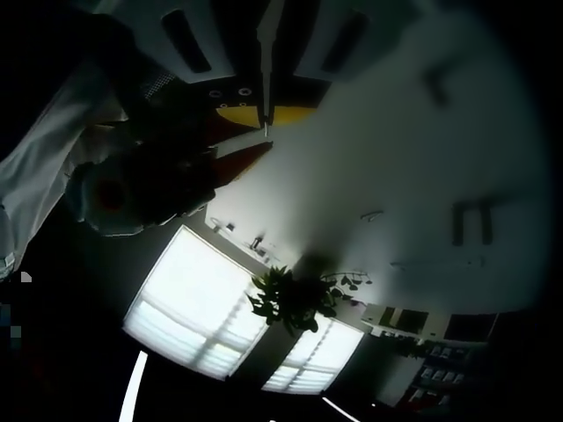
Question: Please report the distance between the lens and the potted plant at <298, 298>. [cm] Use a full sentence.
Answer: In this image, the depth of the potted plant at <298, 298> is roughly 71.1 cm.

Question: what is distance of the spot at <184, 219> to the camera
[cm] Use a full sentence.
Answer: The spot at <184, 219> has a depth from the camera of 215.5 cm.

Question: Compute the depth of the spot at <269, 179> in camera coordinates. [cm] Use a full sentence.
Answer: The estimated depth of the spot at <269, 179> from the camera is 45.5 cm.

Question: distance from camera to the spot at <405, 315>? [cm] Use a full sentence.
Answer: The estimated depth of the spot at <405, 315> from the camera is 237.8 cm.

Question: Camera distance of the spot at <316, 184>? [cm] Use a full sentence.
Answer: The distance from the camera to the spot at <316, 184> is 36.8 cm.

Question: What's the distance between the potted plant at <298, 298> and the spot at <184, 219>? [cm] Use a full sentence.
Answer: The real-world distance between the potted plant at <298, 298> and the spot at <184, 219> is approximately 188.4 cm.

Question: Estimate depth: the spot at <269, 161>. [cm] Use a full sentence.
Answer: The spot at <269, 161> has a depth from the camera of 39.0 cm.

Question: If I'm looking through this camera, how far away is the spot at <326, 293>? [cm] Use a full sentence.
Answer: From the lens, the spot at <326, 293> is about 68.8 cm away.

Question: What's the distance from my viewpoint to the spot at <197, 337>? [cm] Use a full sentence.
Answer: In camera coordinates, the spot at <197, 337> has a depth of 191.0 cm.

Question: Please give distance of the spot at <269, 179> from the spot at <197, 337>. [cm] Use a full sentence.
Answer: A straight line from the spot at <269, 179> to the spot at <197, 337> would be 251.3 cm long.

